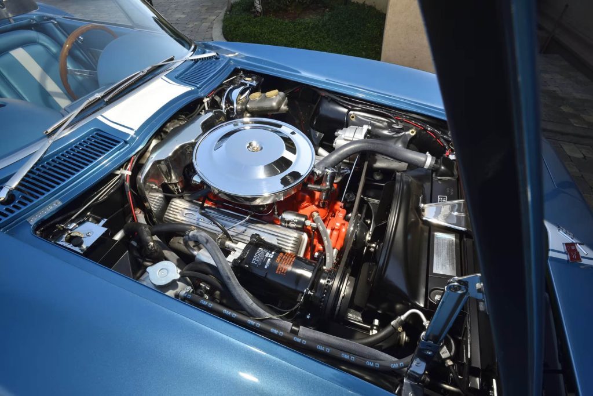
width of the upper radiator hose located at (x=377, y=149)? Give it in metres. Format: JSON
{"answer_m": 0.05}
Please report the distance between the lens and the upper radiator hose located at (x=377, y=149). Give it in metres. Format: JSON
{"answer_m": 1.44}
